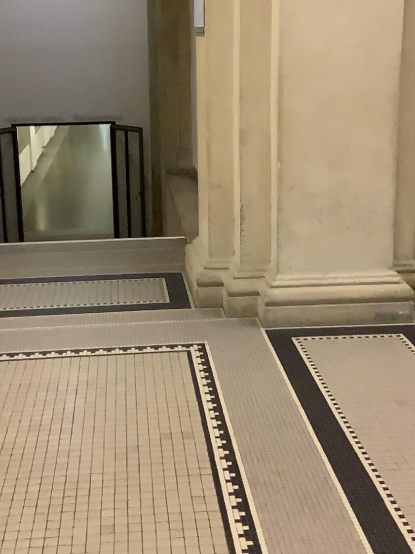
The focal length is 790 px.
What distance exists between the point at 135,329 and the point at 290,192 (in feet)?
3.67

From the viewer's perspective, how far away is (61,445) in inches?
124

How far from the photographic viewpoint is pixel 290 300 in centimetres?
436

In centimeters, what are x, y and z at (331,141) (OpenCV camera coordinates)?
(66, -72, 416)

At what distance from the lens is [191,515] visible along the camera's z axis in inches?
107

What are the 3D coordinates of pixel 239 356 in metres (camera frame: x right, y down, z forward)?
(0.16, 0.39, 3.99)

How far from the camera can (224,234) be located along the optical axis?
4574mm

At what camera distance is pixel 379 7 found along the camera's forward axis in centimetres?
397

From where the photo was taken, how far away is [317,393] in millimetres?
3582

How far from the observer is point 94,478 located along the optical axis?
293 centimetres

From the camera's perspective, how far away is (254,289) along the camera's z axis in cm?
444

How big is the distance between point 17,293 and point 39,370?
105 cm

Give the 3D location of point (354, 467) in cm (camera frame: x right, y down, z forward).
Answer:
(53, 69, 300)

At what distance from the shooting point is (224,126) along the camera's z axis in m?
4.37
